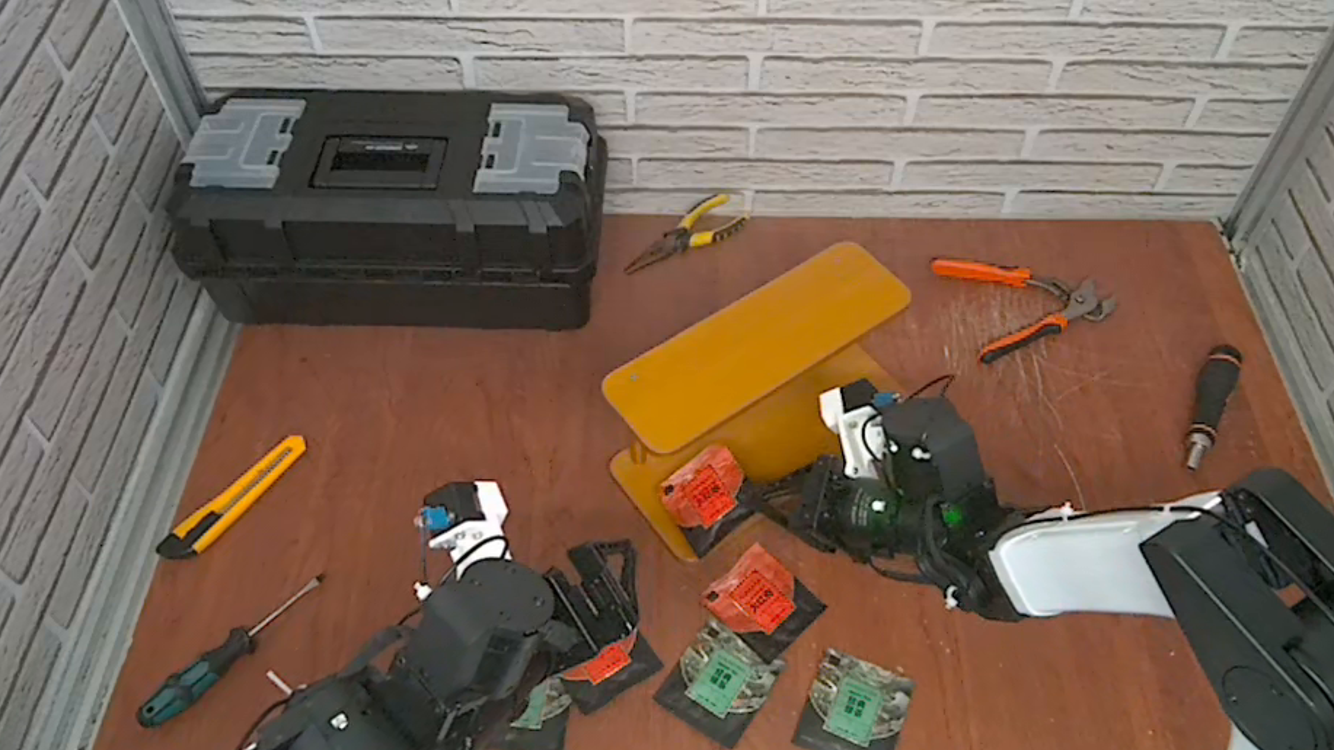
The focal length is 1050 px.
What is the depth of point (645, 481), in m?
1.00
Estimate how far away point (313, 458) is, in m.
1.03
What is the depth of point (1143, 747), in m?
0.86
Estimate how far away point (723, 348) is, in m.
0.94
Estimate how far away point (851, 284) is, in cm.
98.7
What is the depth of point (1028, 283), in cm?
116.4
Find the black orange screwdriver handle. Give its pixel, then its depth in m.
(1222, 367), 1.080 m
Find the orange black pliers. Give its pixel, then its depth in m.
(1082, 303), 1.145 m
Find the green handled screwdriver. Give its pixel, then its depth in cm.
(187, 686), 86.2 cm
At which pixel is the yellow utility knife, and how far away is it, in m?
(233, 494), 0.985 m
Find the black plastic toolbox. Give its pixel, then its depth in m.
(463, 211), 0.998 m
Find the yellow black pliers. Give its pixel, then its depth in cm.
(660, 249), 119.8 cm
